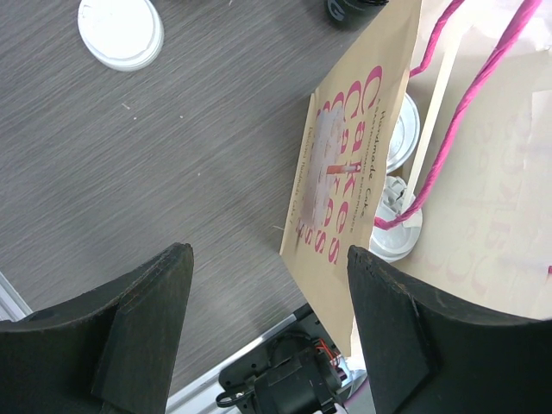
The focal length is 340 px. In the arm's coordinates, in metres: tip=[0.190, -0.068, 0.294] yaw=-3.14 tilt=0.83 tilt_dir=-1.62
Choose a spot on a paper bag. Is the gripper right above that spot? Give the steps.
Paper bag: pixel (341, 185)
Where the gripper would land: (257, 211)
Error right in the picture ≈ 0.056 m
Error up in the picture ≈ 0.030 m
Picture right, in the arm's axes = (cos(yaw), sin(yaw)) = (cos(-3.14), sin(-3.14)) = (-1.000, -0.002)
Picture up, in the arm's axes = (-sin(yaw), cos(yaw)) = (0.002, -1.000)
Move = error right × picture right + error up × picture up = 0.056 × (-1.000, -0.002) + 0.030 × (0.002, -1.000) = (-0.056, -0.030) m
Goal = tip + move = (0.190, -0.068) + (-0.056, -0.030) = (0.134, -0.098) m
Length of the move = √((-0.056)² + (-0.030)²) = 0.064 m
Lined up (within 0.02 m)? 0.064 ≥ 0.02, so no
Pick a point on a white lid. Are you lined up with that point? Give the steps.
White lid: pixel (121, 30)
Where the gripper would land: (257, 211)
Error right in the picture ≈ -0.154 m
Error up in the picture ≈ 0.206 m
Picture right, in the arm's axes = (cos(yaw), sin(yaw)) = (cos(-3.14), sin(-3.14)) = (-1.000, -0.002)
Picture up, in the arm's axes = (-sin(yaw), cos(yaw)) = (0.002, -1.000)
Move = error right × picture right + error up × picture up = -0.154 × (-1.000, -0.002) + 0.206 × (0.002, -1.000) = (0.154, -0.206) m
Goal = tip + move = (0.190, -0.068) + (0.154, -0.206) = (0.344, -0.274) m
Length of the move = √(0.154² + (-0.206)²) = 0.257 m
Lined up (within 0.02 m)? 0.257 ≥ 0.02, so no
